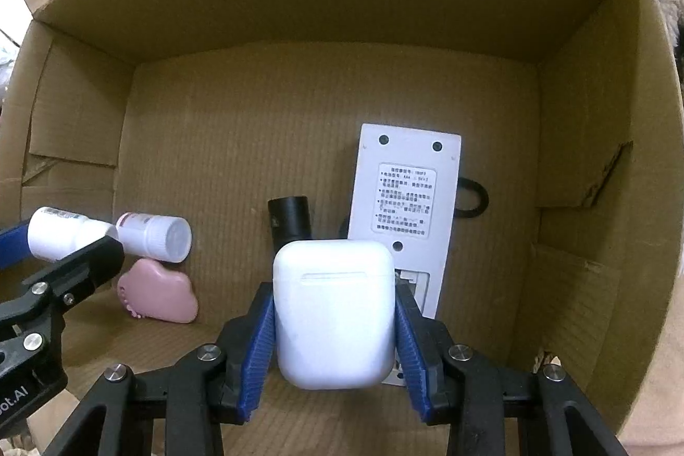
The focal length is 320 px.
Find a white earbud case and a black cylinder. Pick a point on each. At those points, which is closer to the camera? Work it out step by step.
White earbud case: pixel (334, 315), depth ~ 10.0 cm
Black cylinder: pixel (289, 218), depth ~ 15.0 cm
Comparison: 10.0 < 15.0
Closer to the camera: white earbud case
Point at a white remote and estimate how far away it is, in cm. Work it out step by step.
Position in the image: (404, 205)
Opposite edges: (350, 212), (452, 227)
Span in the image = sqrt((452 - 350)**2 + (227 - 212)**2) = 103 px
Physical span ~ 4.4 cm
Depth = focal length * physical span / span in the image = 320 * 4.4 / 103 = 13.7 cm
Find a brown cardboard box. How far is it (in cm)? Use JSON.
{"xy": [594, 101], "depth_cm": 8.6}
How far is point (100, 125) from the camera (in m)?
0.17
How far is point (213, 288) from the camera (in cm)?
17.6
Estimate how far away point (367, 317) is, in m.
0.10
